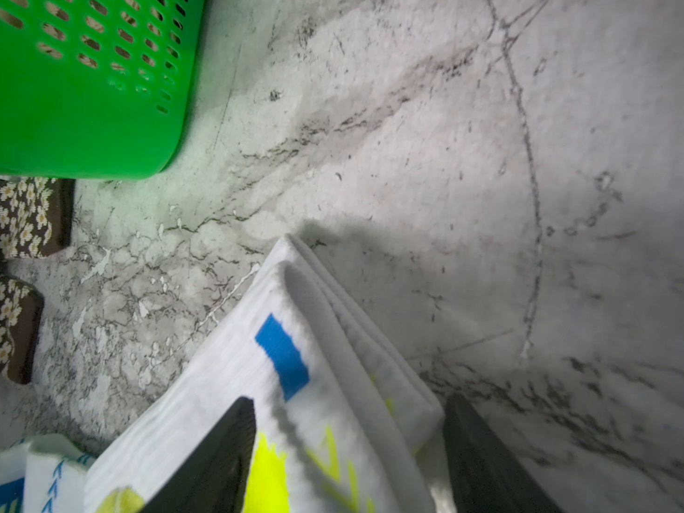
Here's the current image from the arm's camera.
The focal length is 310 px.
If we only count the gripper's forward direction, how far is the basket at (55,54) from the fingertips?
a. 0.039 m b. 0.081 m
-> b. 0.081 m
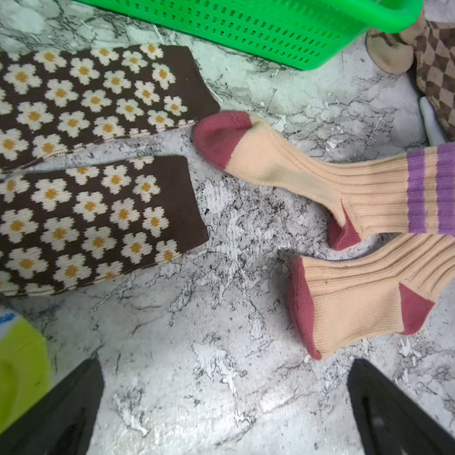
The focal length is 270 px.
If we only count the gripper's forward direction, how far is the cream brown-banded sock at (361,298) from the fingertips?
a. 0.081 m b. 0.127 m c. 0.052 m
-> b. 0.127 m
